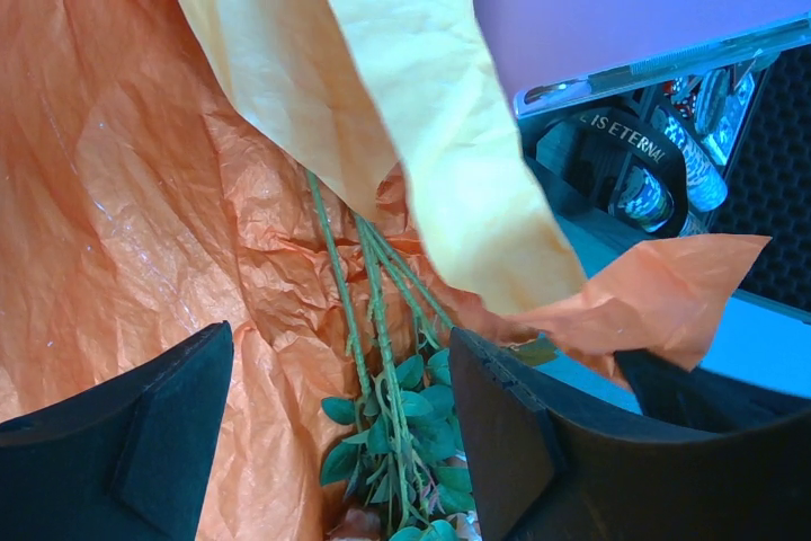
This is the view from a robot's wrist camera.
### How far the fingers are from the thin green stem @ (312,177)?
Estimated at 162 millimeters.

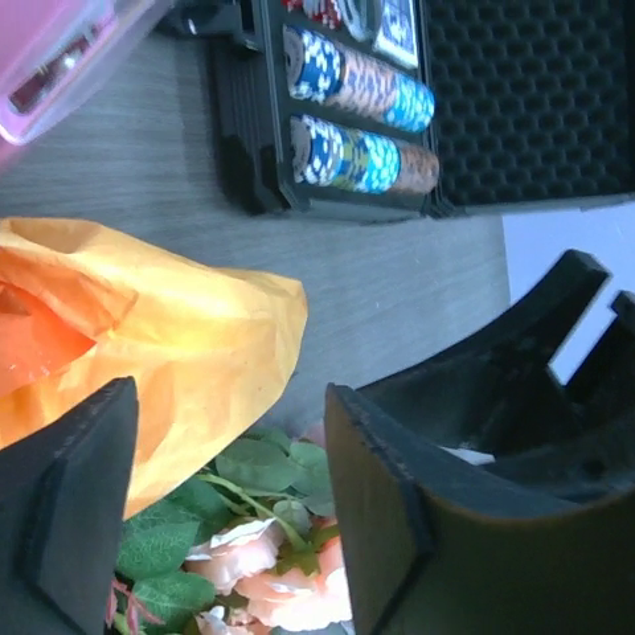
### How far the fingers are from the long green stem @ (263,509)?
Estimated at 169 millimeters.

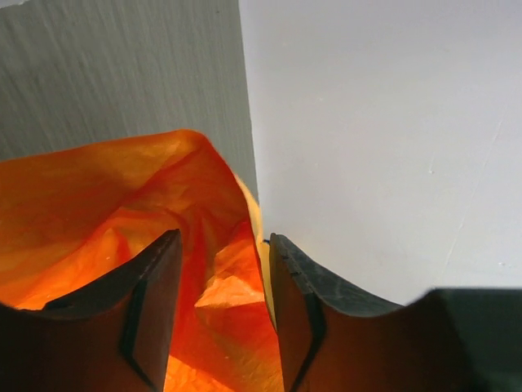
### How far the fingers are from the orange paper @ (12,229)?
Estimated at 81 millimeters.

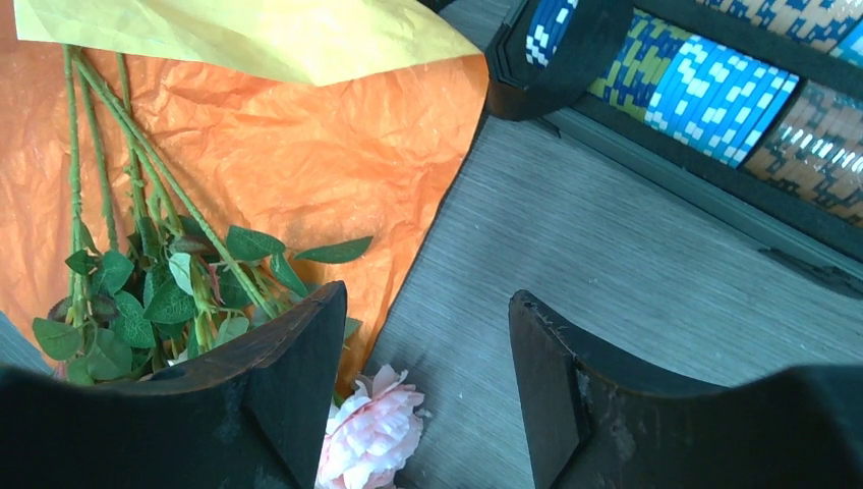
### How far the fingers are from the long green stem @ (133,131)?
Estimated at 316 millimeters.

